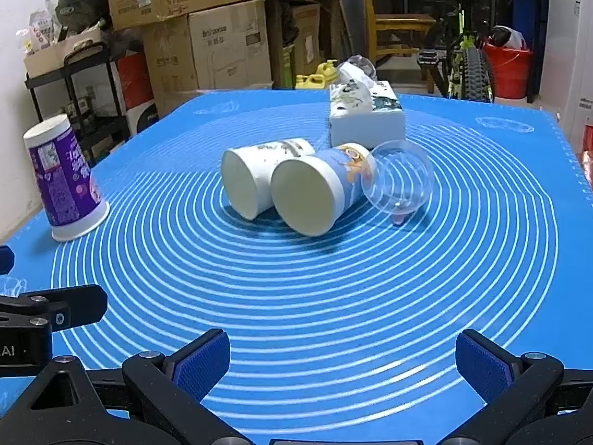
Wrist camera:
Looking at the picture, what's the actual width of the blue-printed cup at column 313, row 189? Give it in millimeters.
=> Around 78 mm across.
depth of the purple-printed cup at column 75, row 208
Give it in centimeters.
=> It's about 34.8 cm away.
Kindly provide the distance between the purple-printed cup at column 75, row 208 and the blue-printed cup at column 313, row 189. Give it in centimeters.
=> 26.6 cm or so.
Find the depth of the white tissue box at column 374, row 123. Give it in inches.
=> 17.6 in from the camera.
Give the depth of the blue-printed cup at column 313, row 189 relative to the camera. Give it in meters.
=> I'd estimate 0.313 m.
